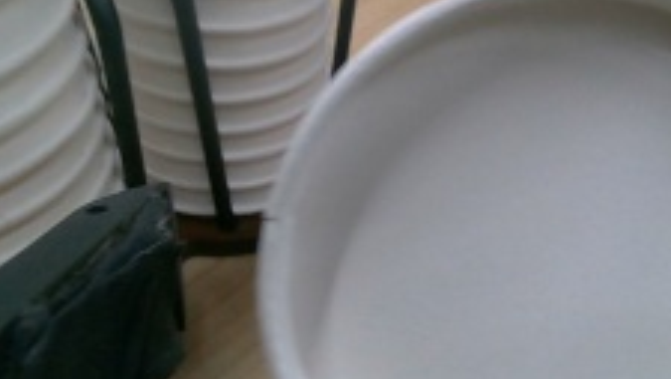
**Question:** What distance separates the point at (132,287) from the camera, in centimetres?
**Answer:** ~8.3 cm.

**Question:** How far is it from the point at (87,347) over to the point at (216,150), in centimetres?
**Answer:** ~17.0 cm.

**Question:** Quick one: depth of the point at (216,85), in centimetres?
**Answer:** ~22.7 cm.

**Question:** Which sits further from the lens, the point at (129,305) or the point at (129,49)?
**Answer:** The point at (129,49).

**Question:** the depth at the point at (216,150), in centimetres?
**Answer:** ~24.1 cm.

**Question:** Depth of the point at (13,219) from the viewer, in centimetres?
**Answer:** ~17.1 cm.

